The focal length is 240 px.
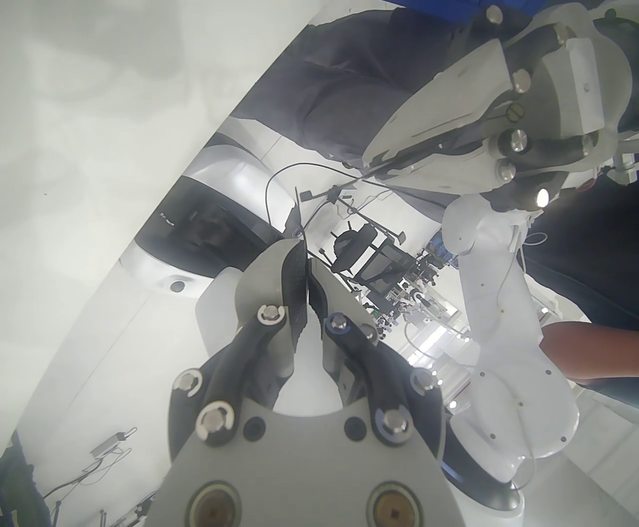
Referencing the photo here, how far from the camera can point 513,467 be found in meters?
0.271

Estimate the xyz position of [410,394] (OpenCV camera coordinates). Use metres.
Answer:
(0.030, 0.039, 0.070)

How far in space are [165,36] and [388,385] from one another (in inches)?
11.58

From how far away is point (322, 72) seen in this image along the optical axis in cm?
55.6

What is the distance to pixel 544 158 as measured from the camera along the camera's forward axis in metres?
0.088

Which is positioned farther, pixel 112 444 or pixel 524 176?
pixel 112 444

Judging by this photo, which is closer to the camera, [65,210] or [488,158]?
[488,158]

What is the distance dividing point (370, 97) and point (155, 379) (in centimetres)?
216.5

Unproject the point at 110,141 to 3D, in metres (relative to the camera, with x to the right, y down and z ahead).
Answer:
(-0.186, -0.113, 0.210)

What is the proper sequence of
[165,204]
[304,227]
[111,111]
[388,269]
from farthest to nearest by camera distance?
[388,269] > [304,227] > [165,204] > [111,111]

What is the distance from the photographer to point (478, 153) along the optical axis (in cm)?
9.0

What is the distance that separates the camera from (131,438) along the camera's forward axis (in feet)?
6.718

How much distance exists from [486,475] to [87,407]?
211.2 cm

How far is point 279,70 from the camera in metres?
0.599

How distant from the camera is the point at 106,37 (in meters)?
0.160

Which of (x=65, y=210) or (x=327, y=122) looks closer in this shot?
(x=65, y=210)

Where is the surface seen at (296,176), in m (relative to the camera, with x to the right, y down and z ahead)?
(-0.085, -0.543, 1.488)

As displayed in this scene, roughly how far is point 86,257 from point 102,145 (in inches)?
5.30

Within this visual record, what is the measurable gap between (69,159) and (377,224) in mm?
2012

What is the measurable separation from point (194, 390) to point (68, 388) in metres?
1.858

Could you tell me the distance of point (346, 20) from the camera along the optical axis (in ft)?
1.981

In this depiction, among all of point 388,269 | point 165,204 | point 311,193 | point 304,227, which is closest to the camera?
point 165,204

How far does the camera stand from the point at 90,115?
187mm
